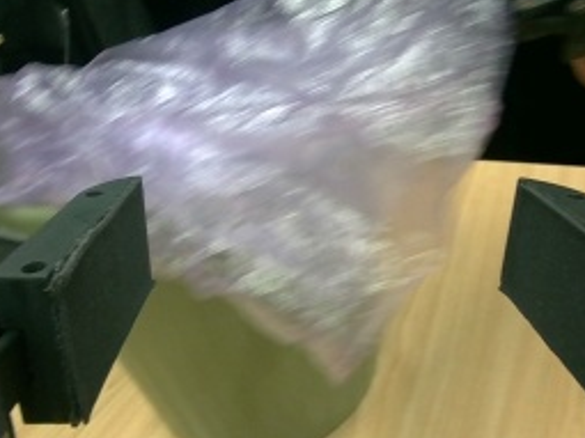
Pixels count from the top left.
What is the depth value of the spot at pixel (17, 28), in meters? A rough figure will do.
1.94 metres
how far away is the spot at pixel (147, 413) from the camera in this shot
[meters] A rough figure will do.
0.35 metres
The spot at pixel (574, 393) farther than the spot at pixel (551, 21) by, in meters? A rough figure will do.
0.08 metres
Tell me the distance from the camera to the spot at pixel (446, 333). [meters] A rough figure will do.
0.36 metres
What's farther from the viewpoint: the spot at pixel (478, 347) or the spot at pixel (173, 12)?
the spot at pixel (173, 12)
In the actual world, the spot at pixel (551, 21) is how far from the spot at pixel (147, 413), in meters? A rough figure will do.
0.33 metres
